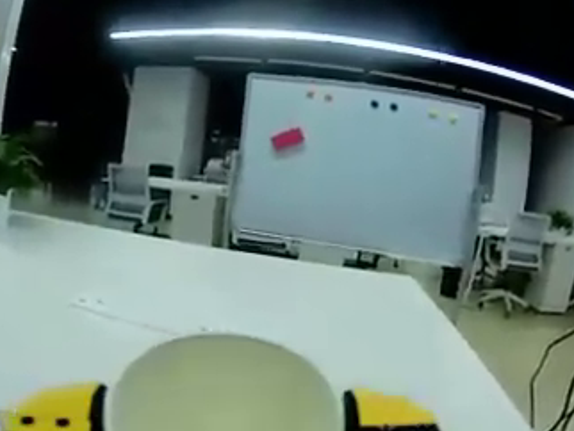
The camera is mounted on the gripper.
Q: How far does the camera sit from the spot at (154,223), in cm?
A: 347.0 centimetres
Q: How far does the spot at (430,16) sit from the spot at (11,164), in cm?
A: 361.0 centimetres
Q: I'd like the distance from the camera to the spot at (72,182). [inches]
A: 186.8 inches
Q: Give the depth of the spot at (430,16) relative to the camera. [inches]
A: 121.8 inches
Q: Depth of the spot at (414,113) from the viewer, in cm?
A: 126.2 centimetres
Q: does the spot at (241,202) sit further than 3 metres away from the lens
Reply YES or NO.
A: NO
